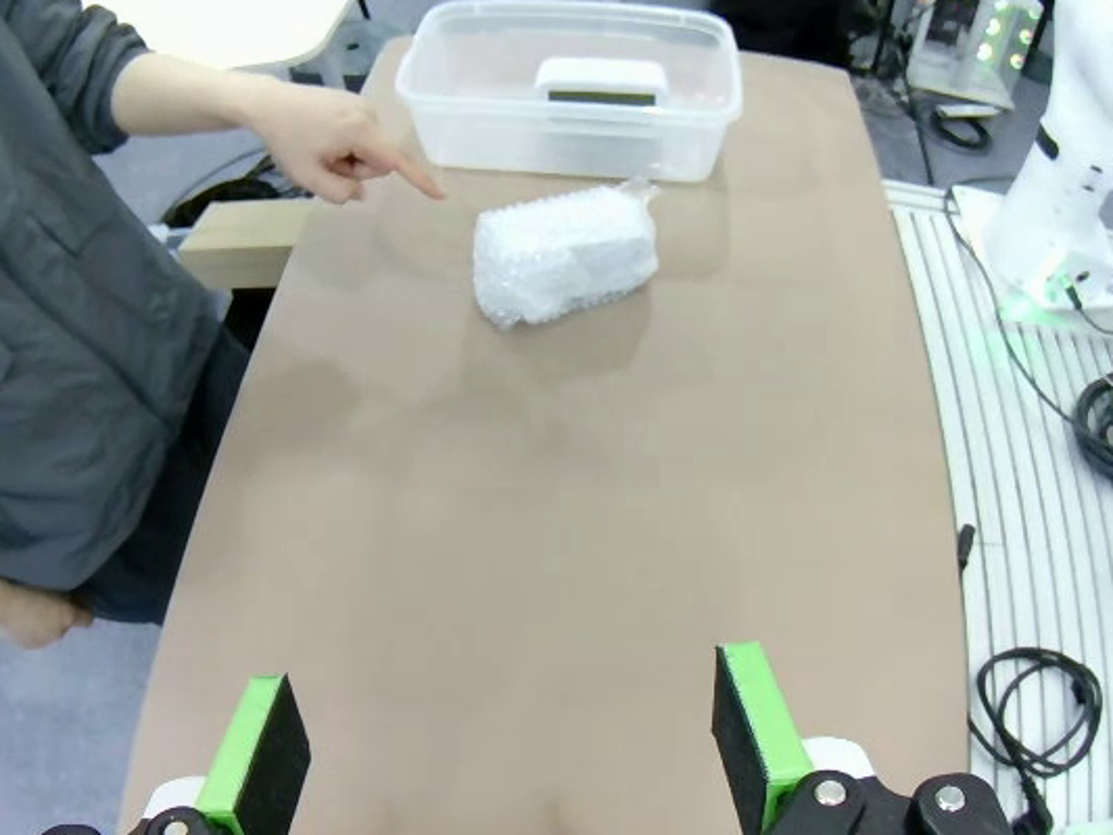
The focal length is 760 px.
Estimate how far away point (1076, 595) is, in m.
0.61
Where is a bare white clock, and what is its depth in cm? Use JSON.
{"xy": [602, 82], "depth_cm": 69.5}
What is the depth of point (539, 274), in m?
0.58
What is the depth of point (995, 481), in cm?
68.3
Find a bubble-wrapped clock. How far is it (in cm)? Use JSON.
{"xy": [562, 257], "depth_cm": 57.8}
